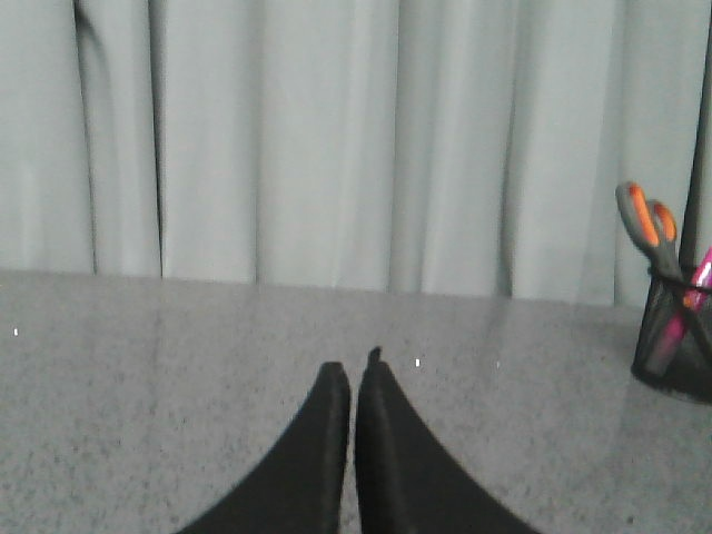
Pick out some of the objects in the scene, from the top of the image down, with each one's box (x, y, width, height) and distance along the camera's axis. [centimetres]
- white curtain: [0, 0, 712, 305]; 61.5 cm
- orange-handled scissors: [615, 182, 68, 98]; 46.5 cm
- pink pen: [645, 247, 67, 129]; 44.0 cm
- black mesh pen holder: [631, 269, 81, 135]; 43.7 cm

